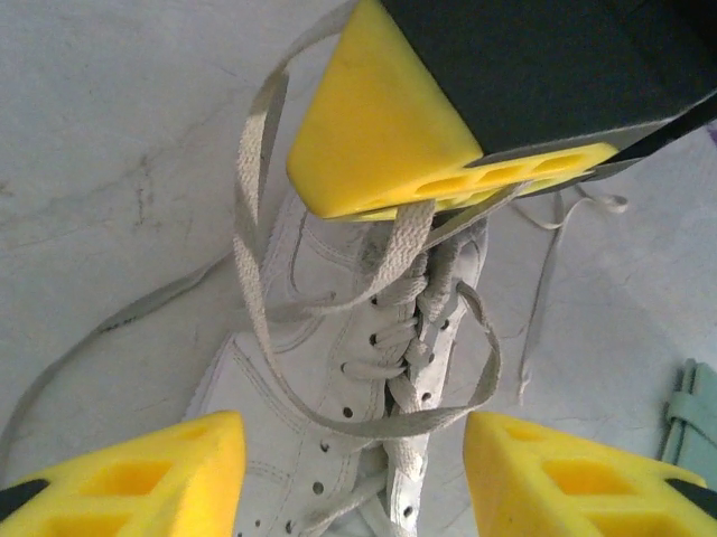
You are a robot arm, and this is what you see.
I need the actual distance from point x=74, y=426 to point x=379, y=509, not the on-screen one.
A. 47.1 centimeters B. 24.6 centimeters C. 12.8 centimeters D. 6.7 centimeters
C. 12.8 centimeters
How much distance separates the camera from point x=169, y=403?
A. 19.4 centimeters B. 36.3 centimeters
A. 19.4 centimeters
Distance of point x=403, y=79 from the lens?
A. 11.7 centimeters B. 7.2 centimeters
B. 7.2 centimeters
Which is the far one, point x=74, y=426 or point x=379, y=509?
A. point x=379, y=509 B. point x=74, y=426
B. point x=74, y=426
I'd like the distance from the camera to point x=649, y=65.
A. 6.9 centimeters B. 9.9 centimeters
A. 6.9 centimeters
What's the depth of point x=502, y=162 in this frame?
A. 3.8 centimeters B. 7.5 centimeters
B. 7.5 centimeters
